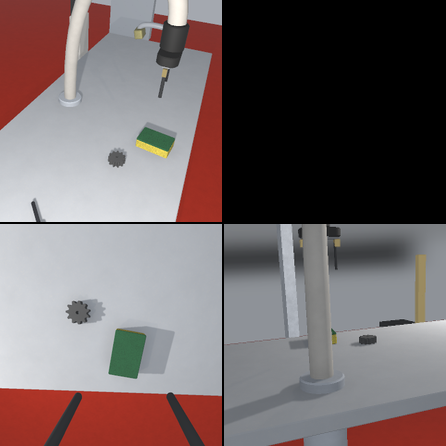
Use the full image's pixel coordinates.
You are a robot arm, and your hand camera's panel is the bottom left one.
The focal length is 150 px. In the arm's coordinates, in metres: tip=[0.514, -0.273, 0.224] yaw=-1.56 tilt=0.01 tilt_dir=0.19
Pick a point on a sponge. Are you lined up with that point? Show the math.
Sponge: pixel (126, 353)
Spot straight below the gripper: (124, 351)
Gap right in the picture: about 0.006 m
Gap up in the picture: about -0.004 m
Picture right, in the arm's axes = (cos(yaw), sin(yaw)) = (cos(-1.56), sin(-1.56)) = (0.011, -1.000)
Picture up, in the arm's axes = (-sin(yaw), cos(yaw)) = (1.000, 0.011)
Move = gap right * picture right + gap up * picture up = 0.006 * (0.011, -1.000) + (-0.004) * (1.000, 0.011) = (-0.004, -0.006) m
Goal = tip + move = (0.514, -0.273) + (-0.004, -0.006) = (0.510, -0.279) m
Distance to move = sqrt((-0.004)^2 + (-0.006)^2) = 0.007 m
Lined up (within 0.02 m)? 0.007 < 0.02, so yes
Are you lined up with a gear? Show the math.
Gear: pixel (75, 312)
Spot straight below the gripper: (124, 351)
Gap right in the picture: about -0.113 m
Gap up in the picture: about 0.087 m
Picture right, in the arm's axes = (cos(yaw), sin(yaw)) = (cos(-1.56), sin(-1.56)) = (0.011, -1.000)
Picture up, in the arm's axes = (-sin(yaw), cos(yaw)) = (1.000, 0.011)
Move = gap right * picture right + gap up * picture up = -0.113 * (0.011, -1.000) + 0.087 * (1.000, 0.011) = (0.086, 0.114) m
Goal = tip + move = (0.514, -0.273) + (0.086, 0.114) = (0.600, -0.159) m
Distance to move = sqrt(0.086^2 + 0.114^2) = 0.143 m
Lined up (within 0.02 m)? 0.143 >= 0.02, so no
